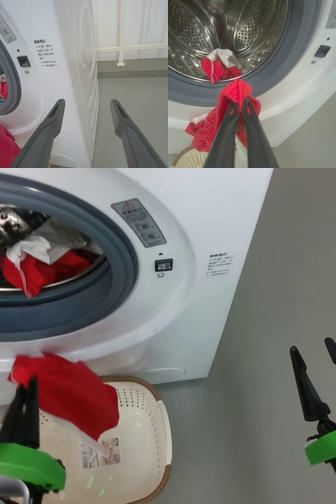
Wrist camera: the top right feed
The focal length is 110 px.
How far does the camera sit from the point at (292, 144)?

58.5 cm

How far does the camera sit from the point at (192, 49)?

51.9 cm

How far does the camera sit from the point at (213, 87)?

29.4 cm

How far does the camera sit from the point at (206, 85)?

29.6 cm

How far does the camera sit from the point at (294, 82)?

27.6 cm

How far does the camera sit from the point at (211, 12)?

45.1 cm

